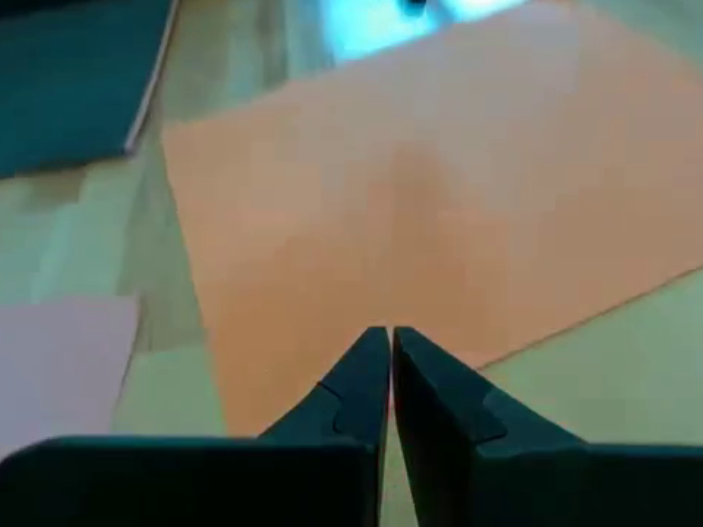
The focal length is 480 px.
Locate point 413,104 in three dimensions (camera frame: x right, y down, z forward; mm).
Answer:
(36, -92, 277)

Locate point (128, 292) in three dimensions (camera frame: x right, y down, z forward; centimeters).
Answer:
(-10.7, 1.4, 22.6)

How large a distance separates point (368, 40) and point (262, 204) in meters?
0.154

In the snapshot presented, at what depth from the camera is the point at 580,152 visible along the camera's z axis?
23.7 cm

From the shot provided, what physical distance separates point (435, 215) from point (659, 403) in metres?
0.116

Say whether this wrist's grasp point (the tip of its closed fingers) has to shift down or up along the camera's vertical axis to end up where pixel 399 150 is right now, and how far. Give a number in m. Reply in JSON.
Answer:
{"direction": "up", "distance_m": 0.081}

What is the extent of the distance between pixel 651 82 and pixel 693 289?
5.25 inches

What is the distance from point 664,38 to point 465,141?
0.143 meters

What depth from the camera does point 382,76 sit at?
0.296m

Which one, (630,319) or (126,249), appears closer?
(630,319)

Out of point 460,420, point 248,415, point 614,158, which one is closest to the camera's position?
point 460,420

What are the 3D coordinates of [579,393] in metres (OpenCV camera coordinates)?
(0.083, 0.047, 0.171)

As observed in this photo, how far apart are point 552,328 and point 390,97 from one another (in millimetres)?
168

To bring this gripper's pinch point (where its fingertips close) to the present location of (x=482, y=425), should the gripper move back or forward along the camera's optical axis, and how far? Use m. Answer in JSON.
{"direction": "back", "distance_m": 0.047}

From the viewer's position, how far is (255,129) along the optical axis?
284 millimetres

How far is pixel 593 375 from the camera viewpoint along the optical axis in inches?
6.84

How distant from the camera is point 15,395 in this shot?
0.203m

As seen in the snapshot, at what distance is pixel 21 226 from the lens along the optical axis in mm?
264

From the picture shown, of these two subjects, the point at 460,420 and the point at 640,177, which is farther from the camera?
the point at 640,177

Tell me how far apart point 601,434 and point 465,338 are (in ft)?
0.186

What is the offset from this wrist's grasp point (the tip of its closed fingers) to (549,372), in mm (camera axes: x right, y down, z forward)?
(65, 21, 67)

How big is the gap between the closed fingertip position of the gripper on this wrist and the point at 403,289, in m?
0.098

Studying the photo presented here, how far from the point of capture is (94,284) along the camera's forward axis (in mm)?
232

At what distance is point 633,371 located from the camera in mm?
173

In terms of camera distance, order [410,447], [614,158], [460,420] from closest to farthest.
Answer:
[460,420] < [410,447] < [614,158]

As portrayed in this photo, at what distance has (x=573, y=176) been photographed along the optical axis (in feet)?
0.751

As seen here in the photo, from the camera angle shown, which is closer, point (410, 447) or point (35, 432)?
point (410, 447)
